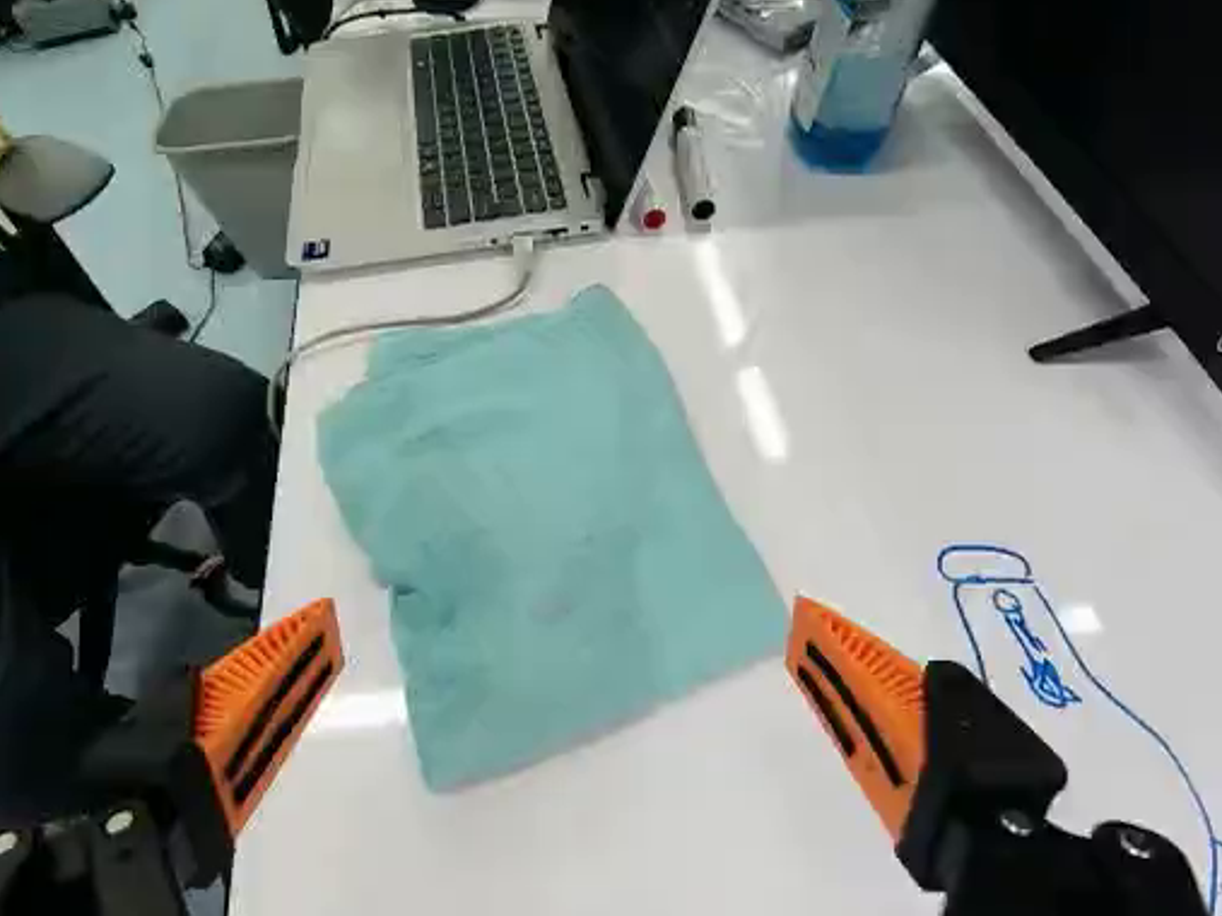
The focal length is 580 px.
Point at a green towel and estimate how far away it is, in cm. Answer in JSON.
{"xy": [548, 524], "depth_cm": 27.0}
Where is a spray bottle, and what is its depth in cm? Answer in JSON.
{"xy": [871, 44], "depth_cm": 36.8}
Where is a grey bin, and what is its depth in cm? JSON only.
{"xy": [235, 169], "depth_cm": 122.8}
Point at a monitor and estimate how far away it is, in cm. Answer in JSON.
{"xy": [1184, 102], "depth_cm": 27.0}
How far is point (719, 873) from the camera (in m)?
0.224
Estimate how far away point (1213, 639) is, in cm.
25.8
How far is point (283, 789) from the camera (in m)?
0.246
